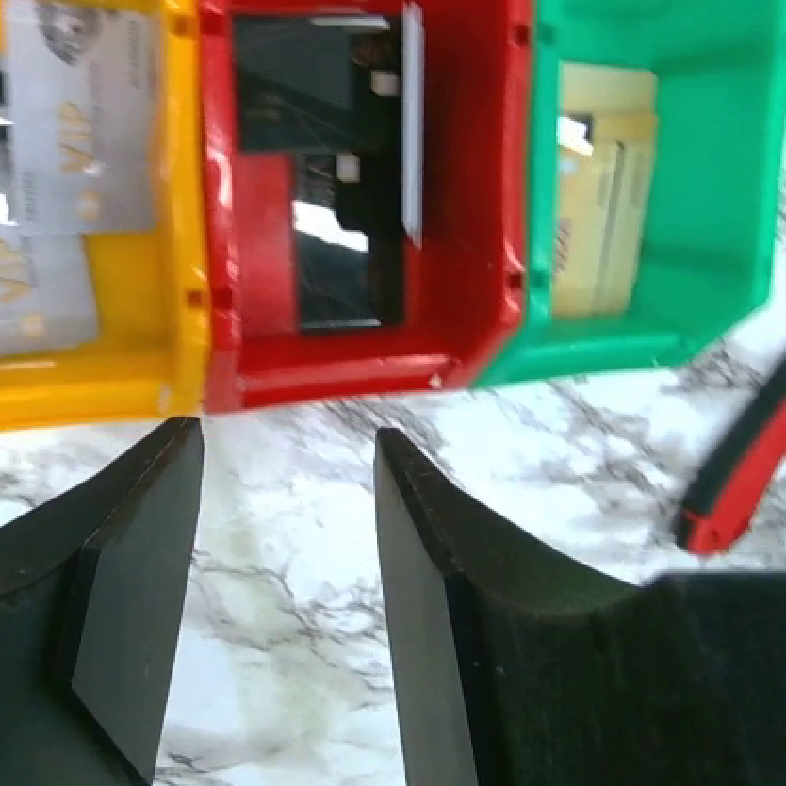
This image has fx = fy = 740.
Q: Would it be wrong to say the gripper is to the right of the greyish credit card seen at x=78, y=61 in the wrist camera image?
A: no
Q: Which side of centre, left or right, is the only one the green bin seen at x=704, y=17 is present in?
A: right
Q: If an object at the centre and the greyish credit card seen at x=78, y=61 were listed from right to left, would the greyish credit card seen at x=78, y=61 be listed after or before the centre object?
A: after
